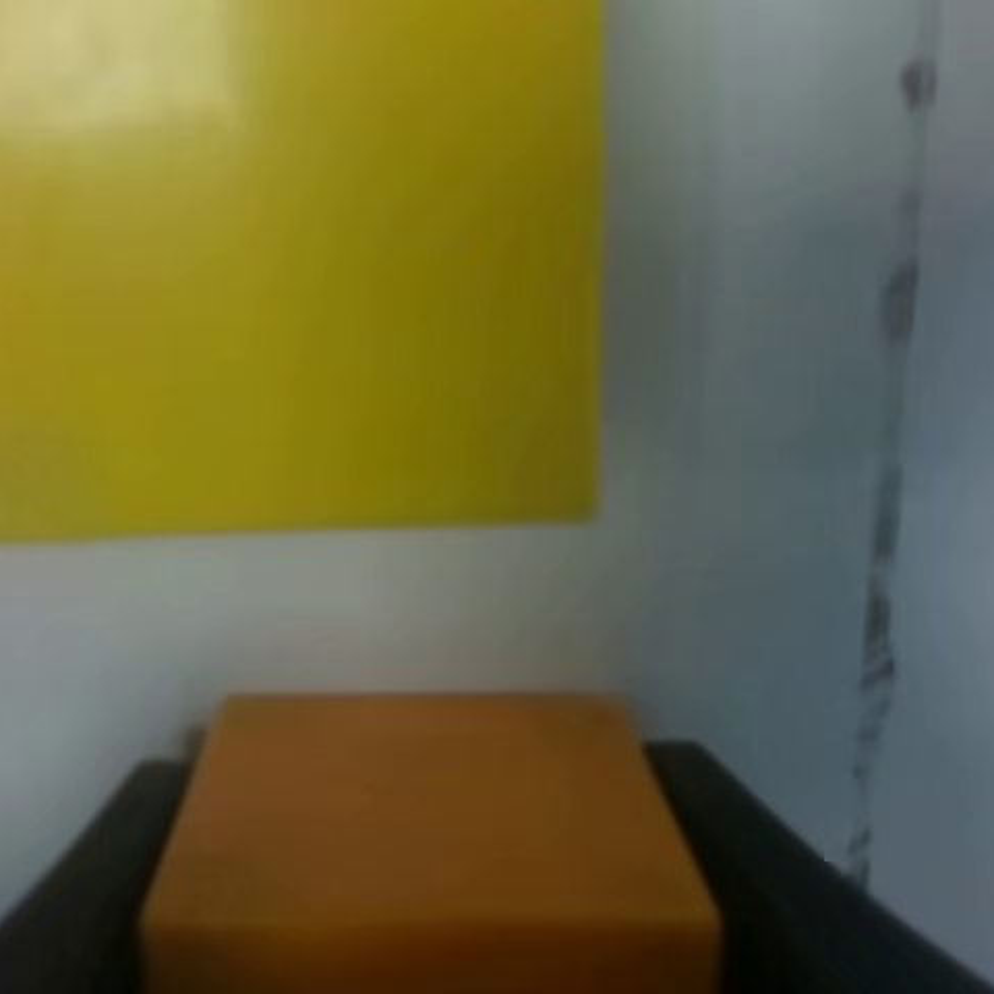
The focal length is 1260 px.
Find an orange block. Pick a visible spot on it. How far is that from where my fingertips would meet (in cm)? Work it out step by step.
Where the fingertips would meet: at (391, 813), depth ~ 12.0 cm
Orange block: at (371, 843), depth ~ 10.1 cm
Ahead = object depth - fingertip depth = 10.1 - 12.0 = -1.9 cm
Right of the fingertips ~ -0.2 cm
Down from the fingertips ~ -0.2 cm
Distance = sqrt(ahead**2 + right**2 + down**2) = sqrt((-1.9)**2 + (-0.2)**2 + (-0.2)**2) = 1.9 cm
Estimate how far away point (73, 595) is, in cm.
11.8
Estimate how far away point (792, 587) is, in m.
0.12
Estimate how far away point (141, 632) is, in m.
0.12
